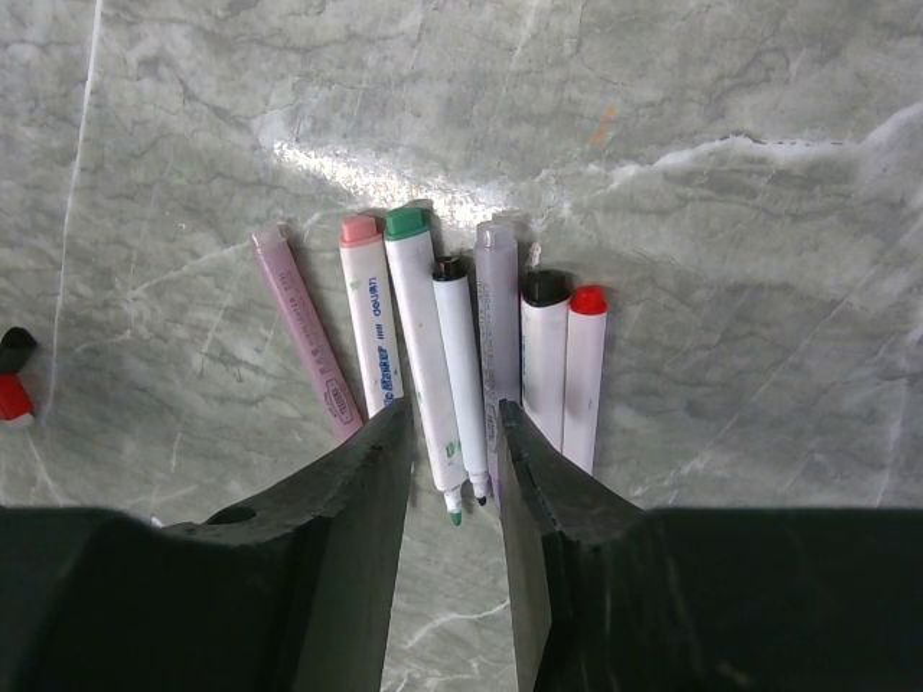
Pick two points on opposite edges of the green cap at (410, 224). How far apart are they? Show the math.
Physical size: about 1.1 cm
Opposite edges: (387, 224), (424, 224)
Size in the image = 424 - 387 = 37 px
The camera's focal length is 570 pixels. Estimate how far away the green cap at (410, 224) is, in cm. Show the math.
Depth = focal length * physical size / size in the image = 570 * 1.1 / 37 = 16.9 cm
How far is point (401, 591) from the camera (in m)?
0.24
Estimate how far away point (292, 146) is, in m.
0.17
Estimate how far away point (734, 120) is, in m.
0.12
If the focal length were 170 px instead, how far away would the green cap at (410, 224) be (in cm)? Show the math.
Depth = focal length * physical size / size in the image = 170 * 1.1 / 37 = 5.1 cm
